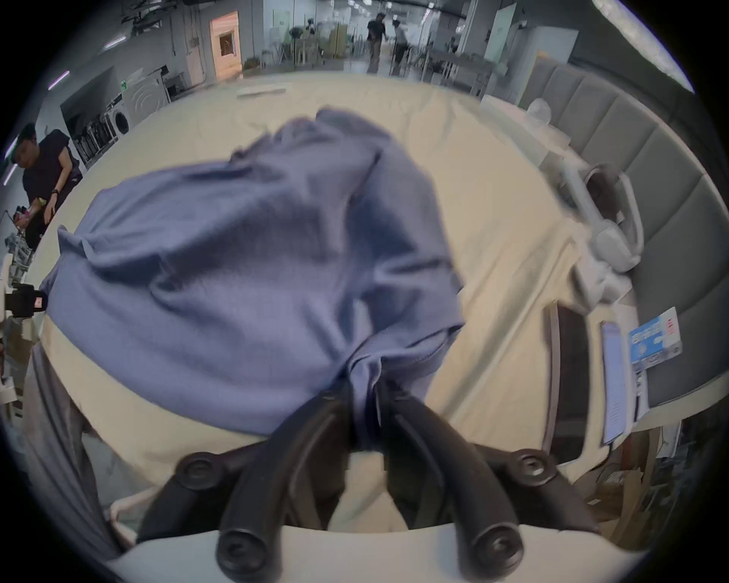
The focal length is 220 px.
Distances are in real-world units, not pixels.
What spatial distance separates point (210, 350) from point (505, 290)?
0.240 m

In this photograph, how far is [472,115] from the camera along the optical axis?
0.389 meters

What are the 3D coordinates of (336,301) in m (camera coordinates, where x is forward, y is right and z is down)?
(0.147, -0.019, 0.006)

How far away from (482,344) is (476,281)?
5.6 centimetres

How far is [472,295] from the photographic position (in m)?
0.163

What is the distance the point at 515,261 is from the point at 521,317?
65 mm

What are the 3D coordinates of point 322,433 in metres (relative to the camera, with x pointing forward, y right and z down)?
(0.064, -0.015, 0.049)

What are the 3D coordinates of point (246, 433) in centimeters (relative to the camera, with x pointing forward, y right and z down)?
(10.6, -7.6, 9.1)

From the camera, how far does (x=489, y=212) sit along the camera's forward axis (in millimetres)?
213

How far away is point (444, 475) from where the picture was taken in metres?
0.042

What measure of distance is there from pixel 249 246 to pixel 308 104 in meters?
0.376

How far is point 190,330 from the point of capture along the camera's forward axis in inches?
4.89

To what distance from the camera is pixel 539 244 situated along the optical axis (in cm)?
20.2

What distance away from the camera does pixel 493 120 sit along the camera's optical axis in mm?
376

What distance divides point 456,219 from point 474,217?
1.02 inches

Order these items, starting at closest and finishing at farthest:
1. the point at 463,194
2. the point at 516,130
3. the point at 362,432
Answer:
1. the point at 362,432
2. the point at 463,194
3. the point at 516,130

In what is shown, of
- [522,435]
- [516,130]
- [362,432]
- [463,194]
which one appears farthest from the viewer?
[516,130]

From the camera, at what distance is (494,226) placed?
20.4cm

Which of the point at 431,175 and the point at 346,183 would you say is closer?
the point at 346,183

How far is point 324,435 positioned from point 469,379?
111 millimetres

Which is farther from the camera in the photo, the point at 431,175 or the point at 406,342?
the point at 431,175

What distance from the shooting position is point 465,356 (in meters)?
0.140

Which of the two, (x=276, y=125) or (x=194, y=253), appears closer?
(x=194, y=253)
